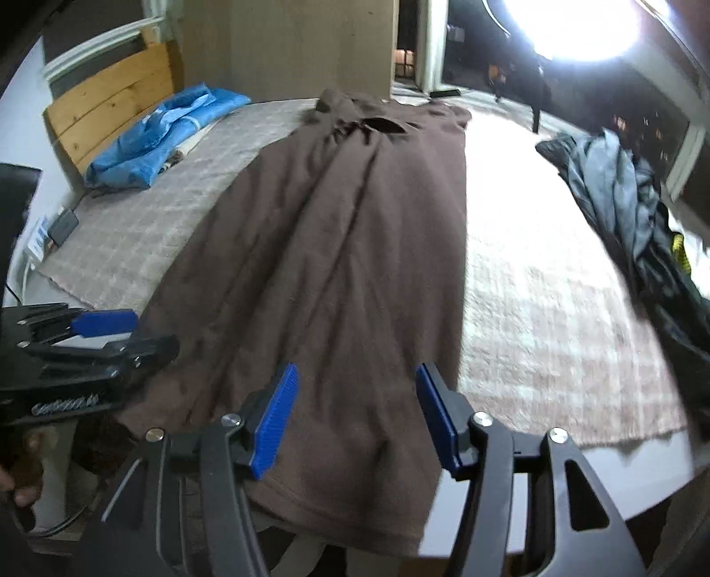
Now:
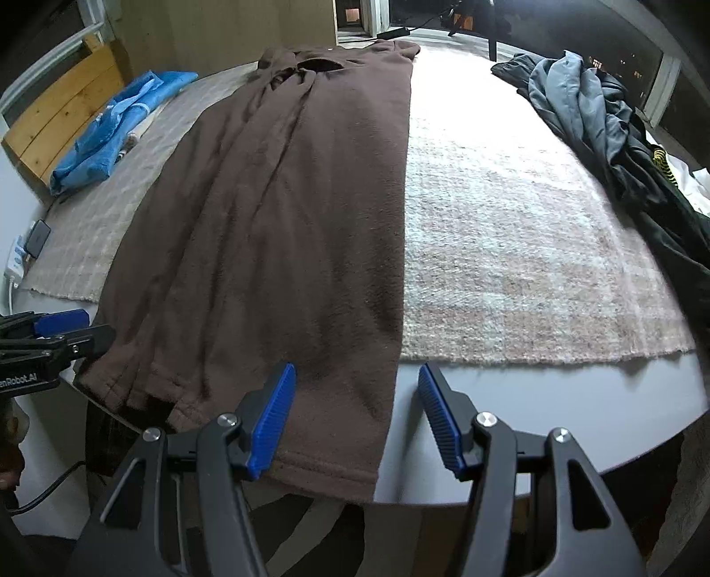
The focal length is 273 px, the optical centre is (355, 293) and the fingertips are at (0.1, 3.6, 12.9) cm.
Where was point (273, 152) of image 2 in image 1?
[343, 218]
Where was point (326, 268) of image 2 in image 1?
[394, 351]
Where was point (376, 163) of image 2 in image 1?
[440, 246]
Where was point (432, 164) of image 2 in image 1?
[484, 255]
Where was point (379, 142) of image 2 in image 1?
[442, 222]
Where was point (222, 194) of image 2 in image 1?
[293, 254]
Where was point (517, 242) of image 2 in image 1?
[549, 340]
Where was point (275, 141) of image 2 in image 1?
[345, 206]
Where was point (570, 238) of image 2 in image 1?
[593, 335]
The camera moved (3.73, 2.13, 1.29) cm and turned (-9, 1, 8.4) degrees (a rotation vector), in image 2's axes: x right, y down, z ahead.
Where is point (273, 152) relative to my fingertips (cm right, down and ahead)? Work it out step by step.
In image 1: (343, 218)
Lens distortion: too large to triangulate
Depth by eye ≈ 18.4 cm
Right of the camera ≈ -6.4 cm
Down from the camera ≈ -11.0 cm
Offset = (right, down, depth) - fingertips = (-6.4, -11.0, 18.4) - (0.1, 3.6, 12.9) = (-6.5, -14.6, 5.5) cm
Would the fingertips close on that exact spot? no
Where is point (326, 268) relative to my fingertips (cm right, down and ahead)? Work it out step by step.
In image 1: (394, 351)
Lens distortion: small
With the camera's turn undone = (394, 351) rotated by (9, -1, -8.4) degrees = (393, 302)
Disparity in x = 393 - 326 = 67 px
Pixels from centre = 393 - 355 = 38 px
Depth = (focal length × move right - pixels from centre × move ahead) / disparity = (273 × 3.73 - 38 × 1.29) / 67 = (1018.29 - 49.02) / 67 = 969.27 / 67 = 14.5 cm
Right of the camera = (x - centre x) × depth / focal length = (326 - 355) × 14.5 / 273 = -1.5 cm
Down from the camera = (y - centre y) × depth / focal length = (268 - 293) × 14.5 / 273 = -1.3 cm
Offset = (right, down, depth) - fingertips = (-1.5, -1.3, 14.5) - (0.1, 3.6, 12.9) = (-1.6, -4.9, 1.6) cm
Would the fingertips close on that exact spot? no
